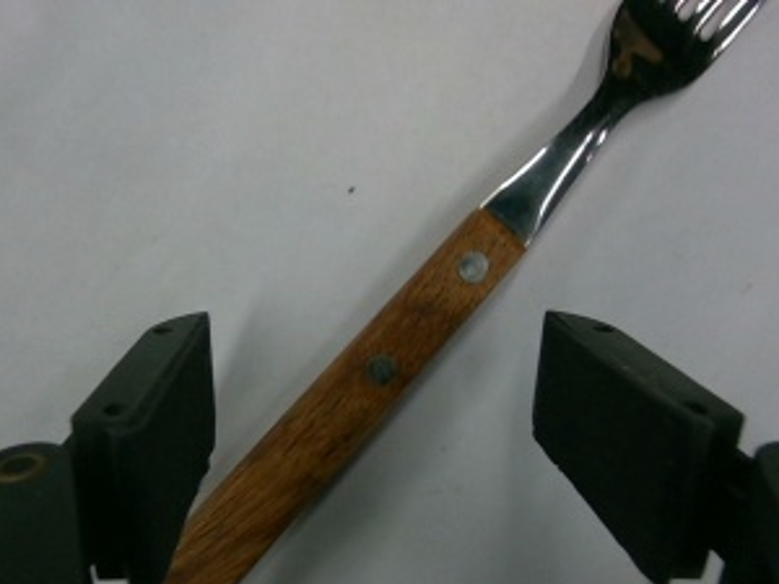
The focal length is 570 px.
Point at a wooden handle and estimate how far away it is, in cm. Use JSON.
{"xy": [328, 424], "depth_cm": 11.2}
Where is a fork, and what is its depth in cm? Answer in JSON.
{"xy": [671, 35], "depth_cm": 12.1}
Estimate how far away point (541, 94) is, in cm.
12.2
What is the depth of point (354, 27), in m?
0.121
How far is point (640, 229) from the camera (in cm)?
12.2
